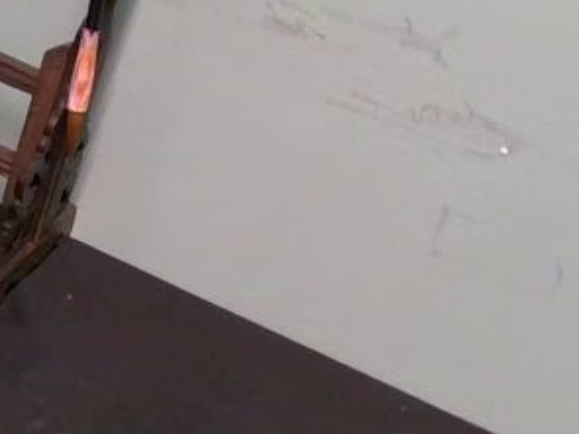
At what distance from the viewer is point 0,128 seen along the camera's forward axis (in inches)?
16.57

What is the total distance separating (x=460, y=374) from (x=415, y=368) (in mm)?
23

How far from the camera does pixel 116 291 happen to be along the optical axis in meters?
0.412

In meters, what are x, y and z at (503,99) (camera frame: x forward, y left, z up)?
(0.371, -0.098, 0.055)

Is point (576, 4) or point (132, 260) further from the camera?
point (132, 260)

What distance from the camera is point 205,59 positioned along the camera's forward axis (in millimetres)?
391

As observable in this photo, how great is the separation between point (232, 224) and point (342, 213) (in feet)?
0.197

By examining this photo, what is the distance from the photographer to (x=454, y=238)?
39.9cm

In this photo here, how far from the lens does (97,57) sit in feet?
1.105

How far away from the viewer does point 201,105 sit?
40.0 cm

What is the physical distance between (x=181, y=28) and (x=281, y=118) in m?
0.068

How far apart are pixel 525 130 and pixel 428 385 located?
0.484 ft

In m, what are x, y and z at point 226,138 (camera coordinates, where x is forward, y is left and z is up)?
(0.404, 0.034, 0.041)

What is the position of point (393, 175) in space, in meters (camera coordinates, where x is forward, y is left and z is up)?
(0.394, -0.051, 0.021)

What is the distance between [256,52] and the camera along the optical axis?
15.15 inches

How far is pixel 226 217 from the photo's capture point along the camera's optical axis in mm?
419

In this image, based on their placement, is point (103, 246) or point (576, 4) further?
point (103, 246)

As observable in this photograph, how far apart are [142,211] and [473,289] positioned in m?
0.181

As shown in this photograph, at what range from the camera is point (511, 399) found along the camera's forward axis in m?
0.424

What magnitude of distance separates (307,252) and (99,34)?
0.160 metres
